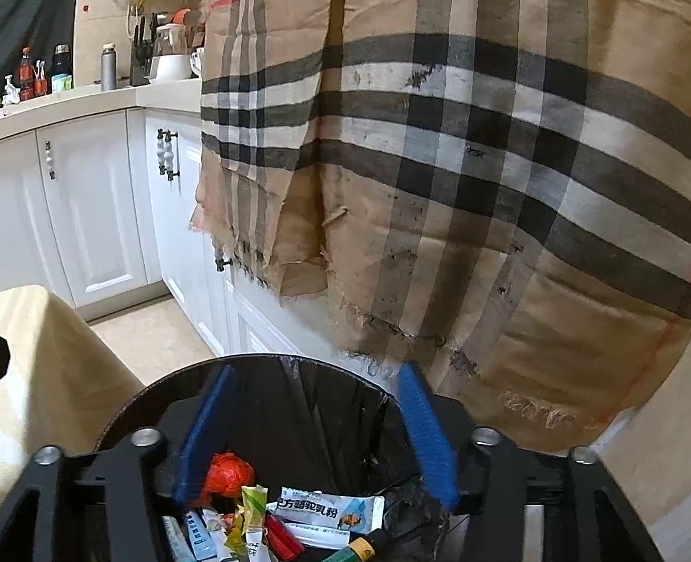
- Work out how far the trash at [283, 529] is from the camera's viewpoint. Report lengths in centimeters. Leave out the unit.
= 25.3
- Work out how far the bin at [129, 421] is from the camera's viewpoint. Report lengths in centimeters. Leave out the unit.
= 24.2
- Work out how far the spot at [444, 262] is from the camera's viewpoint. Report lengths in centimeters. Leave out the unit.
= 21.8
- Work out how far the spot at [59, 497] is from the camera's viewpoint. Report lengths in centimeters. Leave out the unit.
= 4.3
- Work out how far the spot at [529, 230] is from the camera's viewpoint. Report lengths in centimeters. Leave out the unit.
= 18.2
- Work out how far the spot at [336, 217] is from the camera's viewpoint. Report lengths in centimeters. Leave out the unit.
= 28.8
